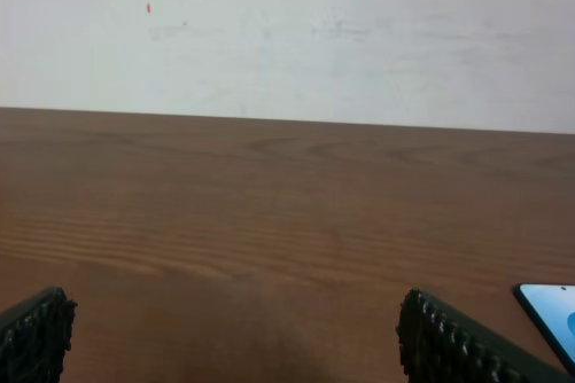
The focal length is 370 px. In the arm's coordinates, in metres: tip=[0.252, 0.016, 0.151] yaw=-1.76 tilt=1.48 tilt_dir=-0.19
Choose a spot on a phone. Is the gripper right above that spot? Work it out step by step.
Phone: pixel (564, 307)
Going straight down, the gripper lands: below the image
Error right in the image ≈ 0.253 m
Error up in the image ≈ 0.129 m
Image right, in the arm's axes = (cos(yaw), sin(yaw)) = (cos(-1.76), sin(-1.76)) = (-0.188, -0.982)
Image up, in the arm's axes = (-sin(yaw), cos(yaw)) = (0.982, -0.188)
Move = error right × image right + error up × image up = 0.253 × (-0.188, -0.982) + 0.129 × (0.982, -0.188) = (0.079, -0.273) m
New position = tip + move = (0.252, 0.016) + (0.079, -0.273) = (0.331, -0.257) m
Distance to move = √(0.079² + (-0.273)²) = 0.284 m
Lined up (within 0.02 m)? 0.284 ≥ 0.02, so no
